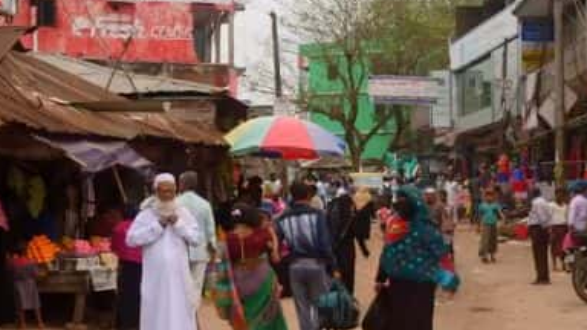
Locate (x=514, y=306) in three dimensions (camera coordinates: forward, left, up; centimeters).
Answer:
(1672, -306, -196)

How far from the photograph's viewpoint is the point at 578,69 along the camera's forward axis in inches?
1336

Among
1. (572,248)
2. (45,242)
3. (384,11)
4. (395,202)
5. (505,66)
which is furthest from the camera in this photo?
(384,11)

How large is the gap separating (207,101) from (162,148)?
2555 mm

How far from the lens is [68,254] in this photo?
572 inches

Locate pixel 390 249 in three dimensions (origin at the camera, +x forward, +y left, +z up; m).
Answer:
(10.09, -0.81, -0.71)

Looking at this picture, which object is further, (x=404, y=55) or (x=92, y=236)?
(x=404, y=55)

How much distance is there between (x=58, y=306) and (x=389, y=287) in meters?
6.59

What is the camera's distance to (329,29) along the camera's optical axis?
184 feet

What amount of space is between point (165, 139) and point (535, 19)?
2146 centimetres

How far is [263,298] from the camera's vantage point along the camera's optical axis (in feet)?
35.1

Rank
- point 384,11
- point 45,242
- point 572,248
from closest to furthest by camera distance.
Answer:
1. point 45,242
2. point 572,248
3. point 384,11

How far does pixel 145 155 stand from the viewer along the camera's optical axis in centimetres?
1987

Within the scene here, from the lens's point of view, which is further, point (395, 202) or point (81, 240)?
point (81, 240)

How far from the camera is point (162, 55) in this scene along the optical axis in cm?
4145

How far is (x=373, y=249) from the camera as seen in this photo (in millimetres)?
34329

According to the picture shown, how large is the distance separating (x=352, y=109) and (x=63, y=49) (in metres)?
18.6

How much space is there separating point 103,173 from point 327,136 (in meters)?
4.04

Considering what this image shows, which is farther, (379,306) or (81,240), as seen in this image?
(81,240)

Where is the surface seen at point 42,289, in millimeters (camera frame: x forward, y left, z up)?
(14382, 2937, -1459)

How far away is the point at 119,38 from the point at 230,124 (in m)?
17.1

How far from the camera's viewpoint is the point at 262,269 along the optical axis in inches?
424

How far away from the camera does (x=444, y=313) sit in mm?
15903
